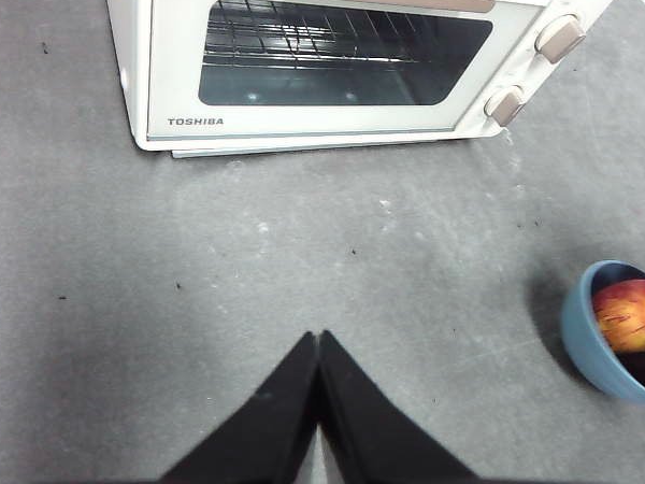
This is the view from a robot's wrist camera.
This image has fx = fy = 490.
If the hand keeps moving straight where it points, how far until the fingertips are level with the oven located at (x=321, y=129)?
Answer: 32.4 centimetres ahead.
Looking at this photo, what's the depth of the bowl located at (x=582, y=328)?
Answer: The bowl located at (x=582, y=328) sits about 38.4 centimetres away.
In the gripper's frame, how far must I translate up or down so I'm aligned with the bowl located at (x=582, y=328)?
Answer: For the arm to point straight at the bowl located at (x=582, y=328), its up/down shift in the end effector's frame is 13.9 centimetres down.
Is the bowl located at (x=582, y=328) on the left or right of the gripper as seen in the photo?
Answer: Should be right.
